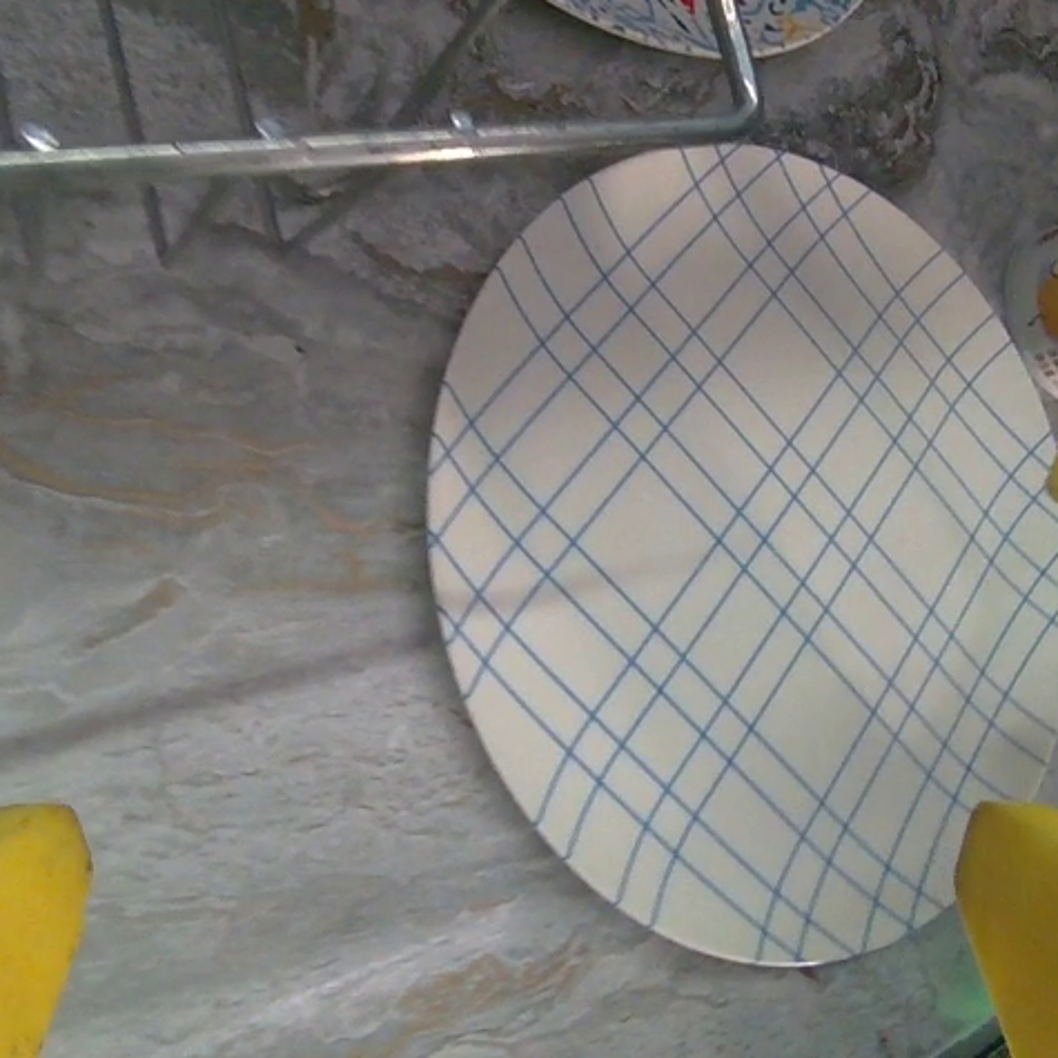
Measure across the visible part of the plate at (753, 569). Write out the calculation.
Physical size: about 25.1 cm
Opposite edges: (751, 148), (751, 961)
Apparent size = 961 - 148 = 813 px
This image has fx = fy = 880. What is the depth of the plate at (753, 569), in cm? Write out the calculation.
Depth = focal length * physical size / apparent size = 880 * 25.1 / 813 = 27.2 cm
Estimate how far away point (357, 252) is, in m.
0.23
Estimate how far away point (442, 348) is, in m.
0.24
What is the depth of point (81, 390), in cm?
20.2
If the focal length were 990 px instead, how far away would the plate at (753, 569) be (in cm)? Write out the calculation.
Depth = focal length * physical size / apparent size = 990 * 25.1 / 813 = 30.6 cm
